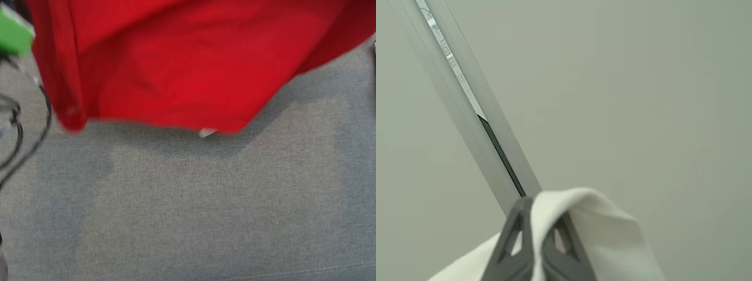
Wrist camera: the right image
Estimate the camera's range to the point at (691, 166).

57.9 cm.

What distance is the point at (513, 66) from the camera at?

56.7 cm.

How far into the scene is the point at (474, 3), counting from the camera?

54.6 cm.

